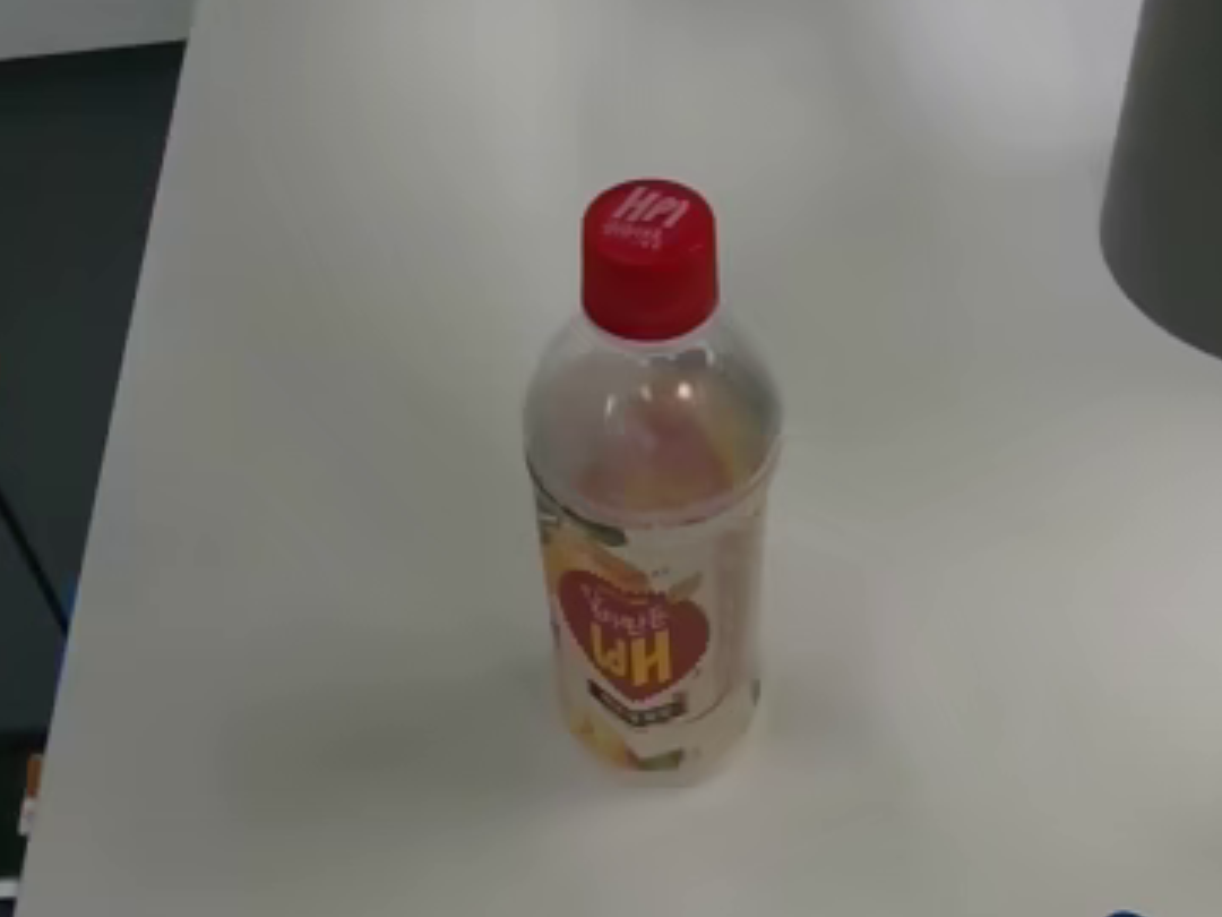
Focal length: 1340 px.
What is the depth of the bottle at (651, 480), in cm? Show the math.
True span ~ 5.9 cm
Opposite edges: (534, 480), (768, 480)
Span in pixels = 768 - 534 = 234 px
Distance from the camera = focal length * true span / span in pixels = 1340 * 5.9 / 234 = 33.8 cm
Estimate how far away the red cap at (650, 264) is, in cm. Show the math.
True span ~ 3.6 cm
Opposite edges: (650, 181), (650, 341)
Span in pixels = 341 - 181 = 160 px
Distance from the camera = focal length * true span / span in pixels = 1340 * 3.6 / 160 = 30.1 cm
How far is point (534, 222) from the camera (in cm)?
61.3
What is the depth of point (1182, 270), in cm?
53.6
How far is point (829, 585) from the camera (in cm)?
49.0
